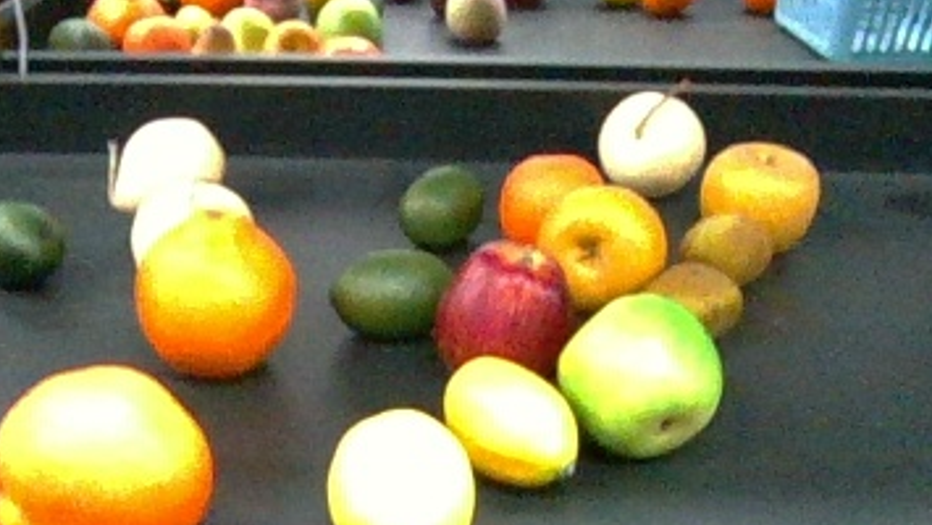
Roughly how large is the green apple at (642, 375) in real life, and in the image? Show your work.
Physical span ~ 8.5 cm
Edges: (602, 309), (682, 442)
Span in the image = sqrt((682 - 602)**2 + (442 - 309)**2) = 155 px
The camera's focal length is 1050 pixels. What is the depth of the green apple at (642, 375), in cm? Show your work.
Depth = focal length * physical span / span in the image = 1050 * 8.5 / 155 = 57.6 cm
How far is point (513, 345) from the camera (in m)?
0.62
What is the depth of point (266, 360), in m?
0.68
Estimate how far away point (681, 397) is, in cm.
55.4
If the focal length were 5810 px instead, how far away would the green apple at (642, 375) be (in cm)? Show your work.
Depth = focal length * physical span / span in the image = 5810 * 8.5 / 155 = 318.6 cm
